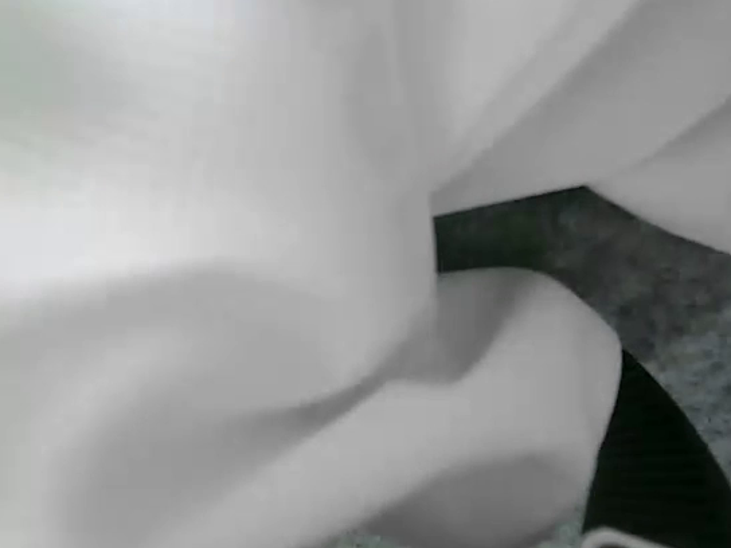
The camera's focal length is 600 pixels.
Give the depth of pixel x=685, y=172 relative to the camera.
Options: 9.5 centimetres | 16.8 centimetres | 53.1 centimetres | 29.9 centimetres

9.5 centimetres

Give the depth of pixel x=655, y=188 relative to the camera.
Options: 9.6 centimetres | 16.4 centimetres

9.6 centimetres

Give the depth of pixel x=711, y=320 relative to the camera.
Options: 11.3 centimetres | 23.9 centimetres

11.3 centimetres

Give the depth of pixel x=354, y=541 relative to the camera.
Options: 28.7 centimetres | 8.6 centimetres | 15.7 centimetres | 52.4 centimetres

15.7 centimetres

